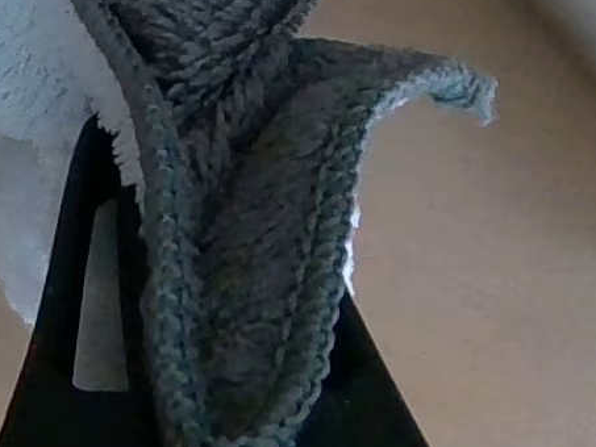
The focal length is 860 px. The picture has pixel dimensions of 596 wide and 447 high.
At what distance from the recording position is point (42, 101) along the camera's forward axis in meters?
0.14

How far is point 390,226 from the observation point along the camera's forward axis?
295mm

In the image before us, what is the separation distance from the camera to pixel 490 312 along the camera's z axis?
340mm

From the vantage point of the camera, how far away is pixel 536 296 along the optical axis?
354mm

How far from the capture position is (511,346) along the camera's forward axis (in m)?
0.35

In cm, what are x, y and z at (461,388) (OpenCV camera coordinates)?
(5.7, 6.0, 33.8)

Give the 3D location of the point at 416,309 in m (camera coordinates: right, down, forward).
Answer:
(0.038, 0.029, 0.312)

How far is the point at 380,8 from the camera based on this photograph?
0.28 metres

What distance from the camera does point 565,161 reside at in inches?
13.69

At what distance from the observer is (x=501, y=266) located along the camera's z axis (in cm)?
33.8

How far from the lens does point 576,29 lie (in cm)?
31.0
